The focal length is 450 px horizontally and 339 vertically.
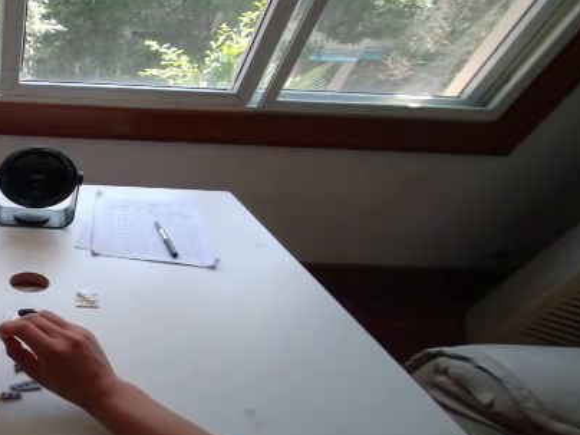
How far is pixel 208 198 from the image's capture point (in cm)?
108.2

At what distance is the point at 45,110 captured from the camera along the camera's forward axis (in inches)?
51.61

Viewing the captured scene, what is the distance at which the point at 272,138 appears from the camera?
77.75 inches

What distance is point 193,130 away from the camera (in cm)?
170.3

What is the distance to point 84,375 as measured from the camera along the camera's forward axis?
388 millimetres

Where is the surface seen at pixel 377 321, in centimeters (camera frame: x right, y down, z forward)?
(42.0, 73.9, 301.8)

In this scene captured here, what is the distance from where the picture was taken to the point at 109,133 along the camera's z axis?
1.565 meters

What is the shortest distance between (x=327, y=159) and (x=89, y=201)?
144.9 cm

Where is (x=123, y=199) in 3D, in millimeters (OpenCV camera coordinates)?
(-297, -59, 949)

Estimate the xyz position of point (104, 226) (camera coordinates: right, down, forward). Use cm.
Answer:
(-29.1, 1.4, 81.6)

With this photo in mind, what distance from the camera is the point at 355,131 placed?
2.052m

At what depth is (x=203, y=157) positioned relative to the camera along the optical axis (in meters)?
1.960

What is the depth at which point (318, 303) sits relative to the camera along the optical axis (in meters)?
0.779

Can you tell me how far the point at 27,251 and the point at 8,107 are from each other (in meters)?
0.864
